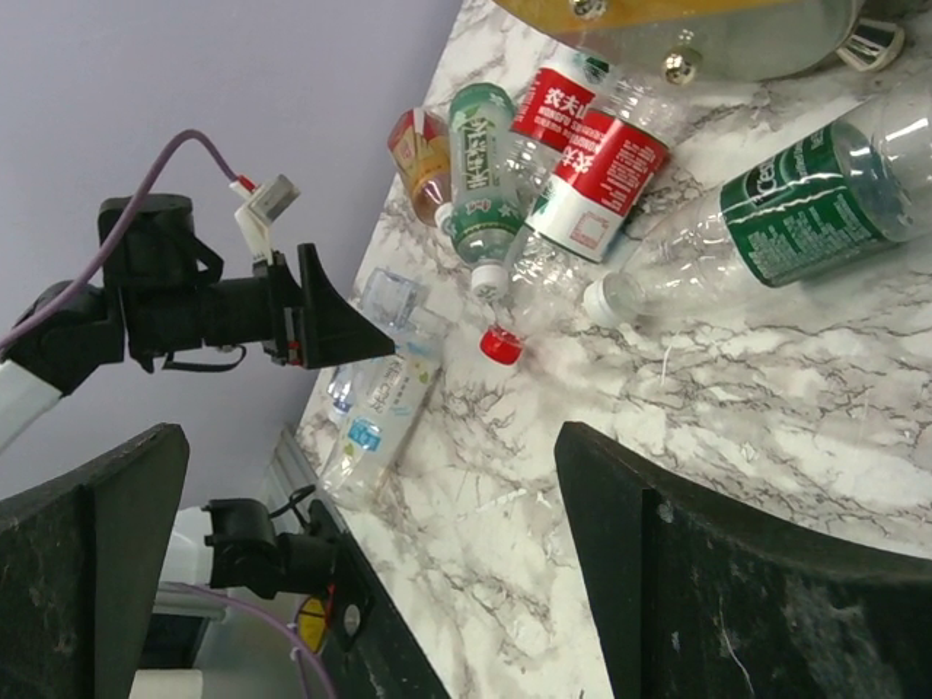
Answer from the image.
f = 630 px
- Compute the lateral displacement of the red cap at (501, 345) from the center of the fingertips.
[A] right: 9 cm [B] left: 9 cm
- [A] right: 9 cm
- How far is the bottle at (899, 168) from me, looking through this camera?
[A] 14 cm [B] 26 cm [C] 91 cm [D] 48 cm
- [B] 26 cm
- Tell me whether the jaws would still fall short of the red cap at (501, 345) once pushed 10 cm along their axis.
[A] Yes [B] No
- [A] Yes
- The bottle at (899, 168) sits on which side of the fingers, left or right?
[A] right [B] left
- [A] right
